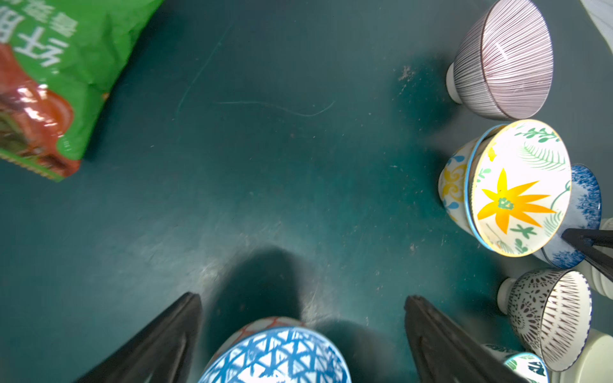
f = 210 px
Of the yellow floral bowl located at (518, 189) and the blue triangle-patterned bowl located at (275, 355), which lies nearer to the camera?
The blue triangle-patterned bowl
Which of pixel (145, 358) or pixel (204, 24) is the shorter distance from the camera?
Pixel (145, 358)
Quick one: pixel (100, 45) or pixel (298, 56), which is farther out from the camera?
Pixel (298, 56)
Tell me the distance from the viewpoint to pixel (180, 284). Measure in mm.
Roughly 170 mm
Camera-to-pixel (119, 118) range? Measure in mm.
Roughly 153 mm
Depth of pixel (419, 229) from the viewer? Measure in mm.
Roughly 244 mm
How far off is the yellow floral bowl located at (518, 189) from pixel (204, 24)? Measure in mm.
Roughly 342 mm
